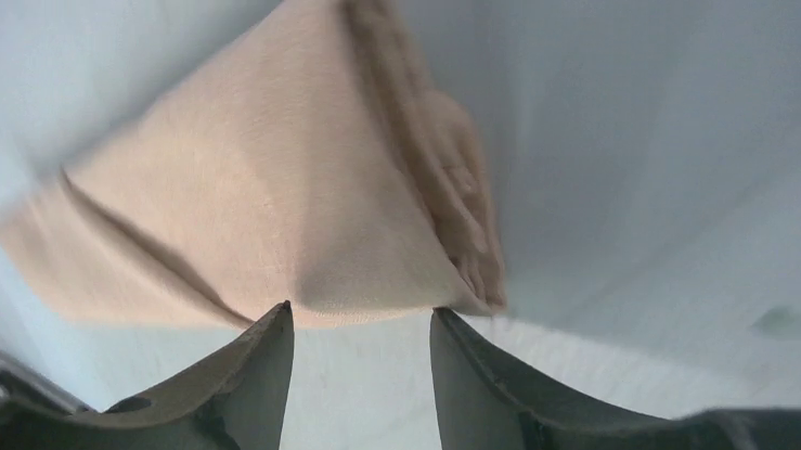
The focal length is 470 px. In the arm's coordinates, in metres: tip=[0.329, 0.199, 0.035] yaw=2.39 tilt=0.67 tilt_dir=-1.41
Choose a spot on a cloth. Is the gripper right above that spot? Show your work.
Cloth: at (286, 187)
Spot straight below the gripper: (372, 303)
Offset right in the image ≈ -0.031 m
Offset up in the image ≈ 0.035 m
Image right, in the arm's axes = (cos(yaw), sin(yaw)) = (cos(2.39), sin(2.39)) = (-0.731, 0.683)
Image up, in the arm's axes = (-sin(yaw), cos(yaw)) = (-0.683, -0.731)
Move = offset right * image right + offset up * image up = -0.031 * (-0.731, 0.683) + 0.035 * (-0.683, -0.731) = (-0.001, -0.047) m
Target = tip + move = (0.329, 0.199) + (-0.001, -0.047) = (0.328, 0.152) m
Length of the move = sqrt((-0.001)^2 + (-0.047)^2) = 0.047 m
Lined up (within 0.02 m)? 0.047 >= 0.02, so no
